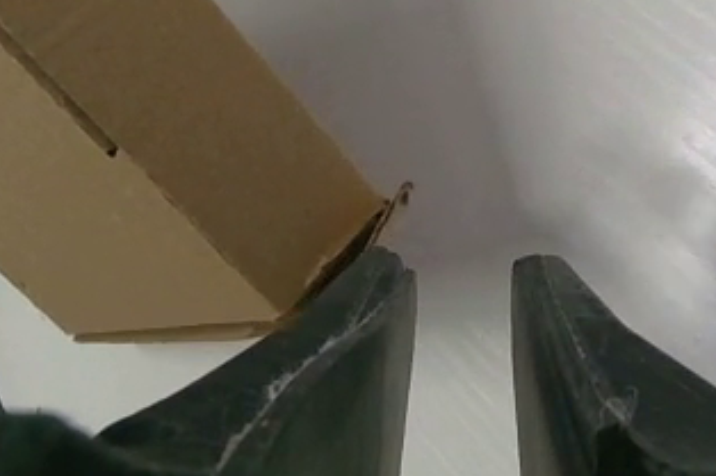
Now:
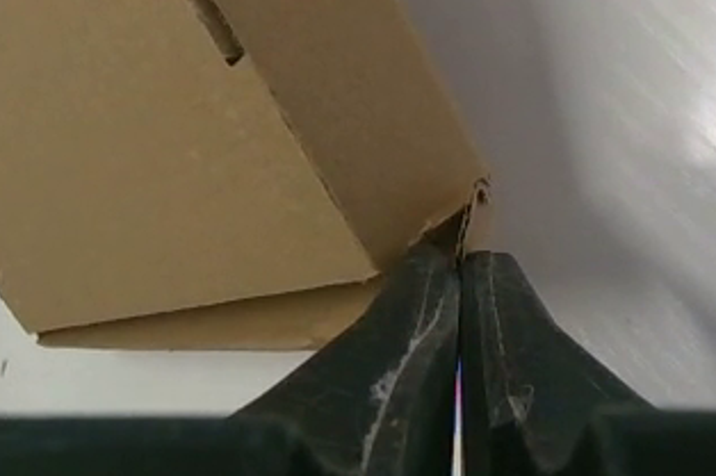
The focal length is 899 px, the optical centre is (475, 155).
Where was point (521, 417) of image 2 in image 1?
on the gripper
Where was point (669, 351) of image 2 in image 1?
hidden
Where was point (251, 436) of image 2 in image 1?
on the gripper
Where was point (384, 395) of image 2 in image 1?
on the gripper
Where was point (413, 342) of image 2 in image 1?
on the gripper
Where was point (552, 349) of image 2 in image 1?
on the gripper
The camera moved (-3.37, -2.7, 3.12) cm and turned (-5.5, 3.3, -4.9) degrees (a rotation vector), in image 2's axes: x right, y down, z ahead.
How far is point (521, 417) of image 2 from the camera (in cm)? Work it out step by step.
In image 1: it moves with the camera, so can't triangulate
Depth by eye ≈ 7.7 cm
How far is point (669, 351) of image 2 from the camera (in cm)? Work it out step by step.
In image 1: hidden, so can't triangulate
Depth by eye ≈ 17.3 cm
